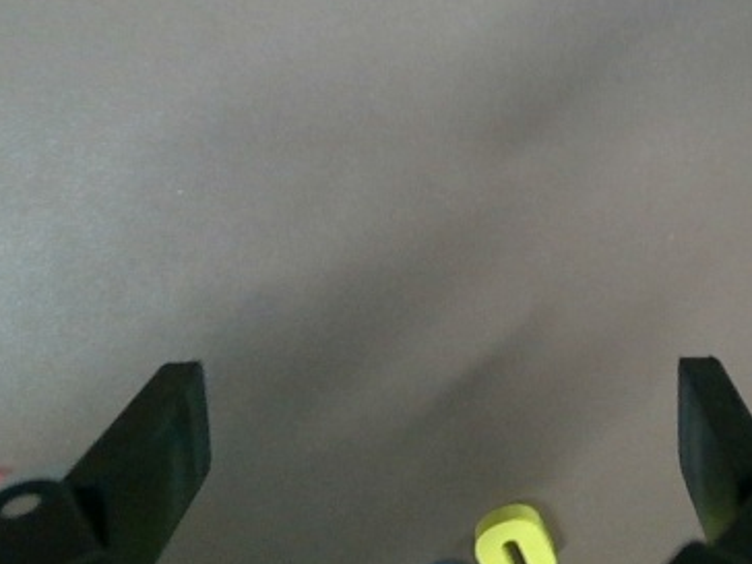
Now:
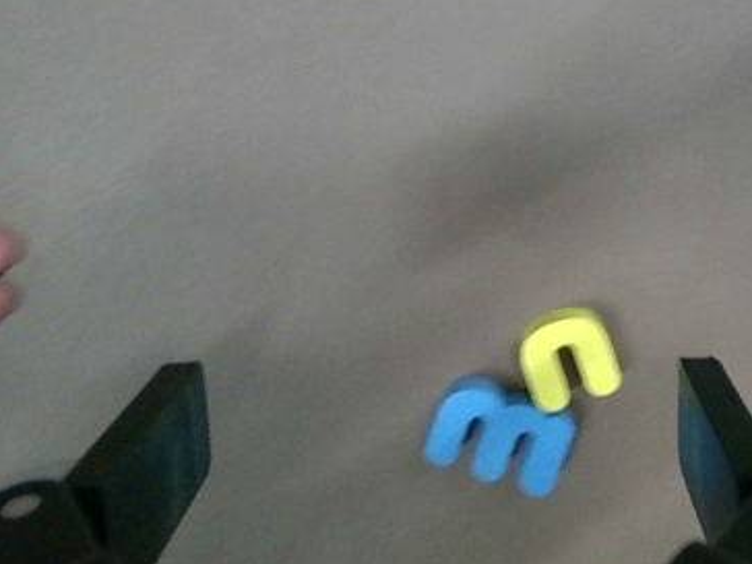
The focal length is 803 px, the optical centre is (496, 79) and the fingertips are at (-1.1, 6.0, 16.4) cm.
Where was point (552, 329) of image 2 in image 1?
[498, 529]
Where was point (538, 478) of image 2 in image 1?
out of view
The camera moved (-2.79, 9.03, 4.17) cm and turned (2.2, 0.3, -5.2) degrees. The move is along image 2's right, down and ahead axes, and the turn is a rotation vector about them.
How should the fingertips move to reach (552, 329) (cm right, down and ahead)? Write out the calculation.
Match in image 1: (498, 529)
Lens distortion: small
Corrected for the turn = (498, 529) rotated by (-2.2, -0.3, 5.2) degrees = (451, 569)
Disparity in y = 569 - 329 = 240 px
Pixels from centre = 569 - 79 = 490 px
Depth = (focal length * move down - pixels from centre * move ahead) / disparity = (803 * 9.03 - 490 * 4.17) / 240 = (7251.09 - 2043.3) / 240 = 5207.79 / 240 = 21.7 cm
Right of the camera = (x - centre x) * depth / focal length = (552 - 496) * 21.7 / 803 = 1.5 cm
Down from the camera = (y - centre y) * depth / focal length = (329 - 79) * 21.7 / 803 = 6.8 cm
From the fingertips = (right, down, depth) - fingertips = (1.5, 6.8, 21.7) - (-1.1, 6.0, 16.4) = (2.6, 0.8, 5.3) cm
If I closed now, would that point be between the fingertips? no
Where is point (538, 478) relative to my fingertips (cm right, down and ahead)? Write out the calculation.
Match in image 1: out of view, so can't triangulate
Depth: about 21.7 cm
Right of the camera = (x - centre x) * depth / focal length = (538 - 496) * 21.7 / 803 = 1.1 cm
Down from the camera = (y - centre y) * depth / focal length = (478 - 79) * 21.7 / 803 = 10.8 cm
From the fingertips = (right, down, depth) - fingertips = (1.1, 10.8, 21.7) - (-1.1, 6.0, 16.4) = (2.2, 4.8, 5.3) cm
If I closed now, would that point be between the fingertips? no
